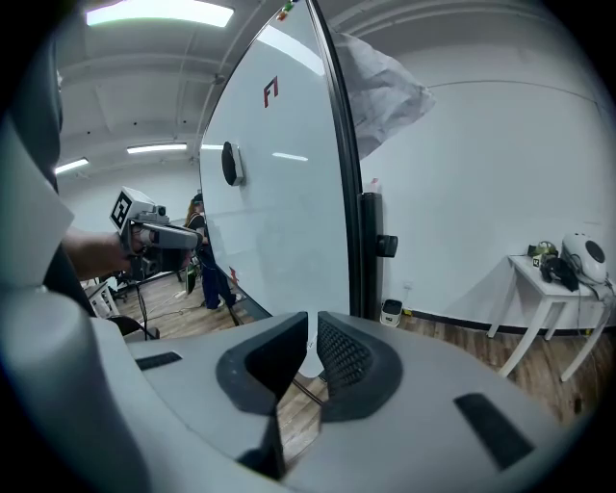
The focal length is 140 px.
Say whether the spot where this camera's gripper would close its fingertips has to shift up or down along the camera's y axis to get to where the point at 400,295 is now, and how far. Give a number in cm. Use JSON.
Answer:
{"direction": "down", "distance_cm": 47.9}

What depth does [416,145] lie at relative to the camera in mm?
904

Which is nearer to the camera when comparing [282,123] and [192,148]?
[282,123]

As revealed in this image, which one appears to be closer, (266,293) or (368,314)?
(368,314)

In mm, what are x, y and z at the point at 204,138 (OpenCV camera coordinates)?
(-670, -664, 673)

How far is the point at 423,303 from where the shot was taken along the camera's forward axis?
3.792 feet

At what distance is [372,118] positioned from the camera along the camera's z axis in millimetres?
144

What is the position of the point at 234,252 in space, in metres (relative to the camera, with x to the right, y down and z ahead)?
(-0.314, 0.039, 0.556)

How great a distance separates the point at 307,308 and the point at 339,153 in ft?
0.90

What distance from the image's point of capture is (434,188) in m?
0.91

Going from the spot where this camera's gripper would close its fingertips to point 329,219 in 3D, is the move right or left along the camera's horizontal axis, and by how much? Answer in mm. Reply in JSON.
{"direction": "right", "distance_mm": 33}

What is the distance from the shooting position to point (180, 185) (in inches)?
118.60

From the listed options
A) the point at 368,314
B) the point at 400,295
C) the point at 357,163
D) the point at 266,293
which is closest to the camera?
the point at 357,163

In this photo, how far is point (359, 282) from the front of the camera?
17.9cm

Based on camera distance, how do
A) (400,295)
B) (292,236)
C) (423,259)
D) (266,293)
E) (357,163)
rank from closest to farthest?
1. (357,163)
2. (292,236)
3. (266,293)
4. (423,259)
5. (400,295)

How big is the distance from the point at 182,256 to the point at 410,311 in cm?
178.8

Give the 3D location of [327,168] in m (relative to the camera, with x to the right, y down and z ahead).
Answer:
(0.022, -0.097, 0.176)

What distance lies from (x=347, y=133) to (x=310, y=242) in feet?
0.53

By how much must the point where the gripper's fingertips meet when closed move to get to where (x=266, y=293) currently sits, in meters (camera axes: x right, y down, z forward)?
(-0.128, 0.098, 0.310)

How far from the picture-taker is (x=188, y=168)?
10.059 ft

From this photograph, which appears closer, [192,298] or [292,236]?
[292,236]

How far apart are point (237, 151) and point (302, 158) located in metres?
0.26

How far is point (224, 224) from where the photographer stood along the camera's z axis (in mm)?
577

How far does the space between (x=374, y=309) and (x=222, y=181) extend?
2.062ft

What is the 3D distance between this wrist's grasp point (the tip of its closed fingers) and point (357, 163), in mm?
162

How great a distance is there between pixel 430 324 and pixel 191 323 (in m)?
2.92

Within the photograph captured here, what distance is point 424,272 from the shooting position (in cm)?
111.3
